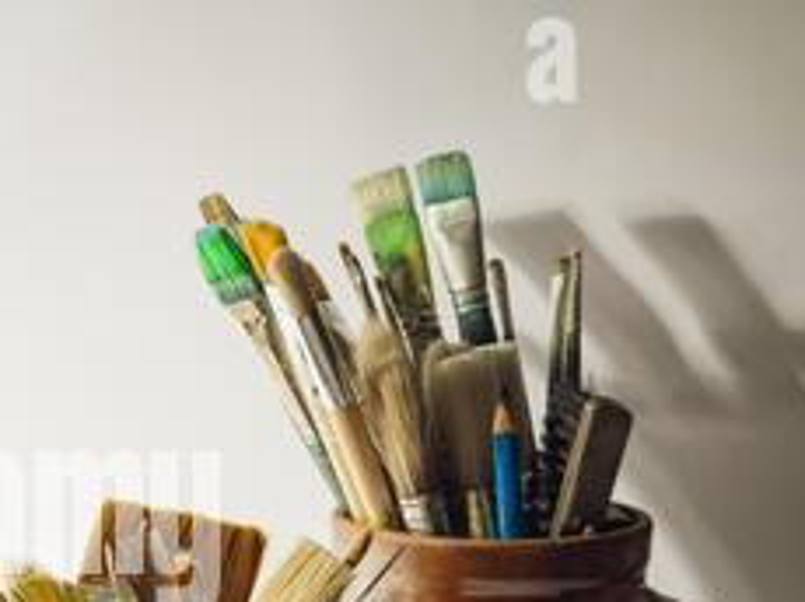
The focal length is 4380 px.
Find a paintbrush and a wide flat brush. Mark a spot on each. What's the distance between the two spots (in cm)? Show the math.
Paintbrush: at (302, 351), depth ≈ 180.1 cm
Wide flat brush: at (264, 337), depth ≈ 182.4 cm
Gap in the image plane ≈ 1.6 cm
Depth gap = 182.4 - 180.1 = 2.3 cm
Total distance = sqrt(gap in the image plane^2 + depth gap^2) = sqrt(1.6^2 + 2.3^2) = 2.8 cm
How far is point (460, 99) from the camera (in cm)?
196.7
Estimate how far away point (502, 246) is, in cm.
197.7
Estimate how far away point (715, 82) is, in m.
1.967
